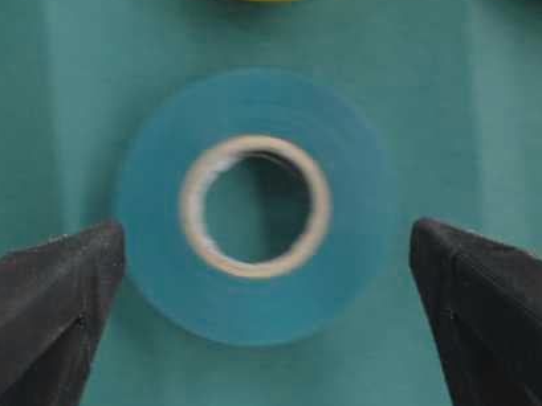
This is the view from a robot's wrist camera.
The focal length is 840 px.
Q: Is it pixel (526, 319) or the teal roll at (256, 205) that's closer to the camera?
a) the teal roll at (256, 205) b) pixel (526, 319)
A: b) pixel (526, 319)
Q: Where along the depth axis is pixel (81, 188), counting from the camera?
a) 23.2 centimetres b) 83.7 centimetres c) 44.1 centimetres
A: a) 23.2 centimetres
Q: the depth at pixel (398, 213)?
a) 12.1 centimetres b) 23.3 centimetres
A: b) 23.3 centimetres
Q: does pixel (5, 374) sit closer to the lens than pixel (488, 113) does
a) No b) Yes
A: b) Yes
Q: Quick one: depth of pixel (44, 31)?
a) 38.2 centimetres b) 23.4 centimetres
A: b) 23.4 centimetres
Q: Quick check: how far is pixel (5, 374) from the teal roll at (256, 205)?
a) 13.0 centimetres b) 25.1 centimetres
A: a) 13.0 centimetres
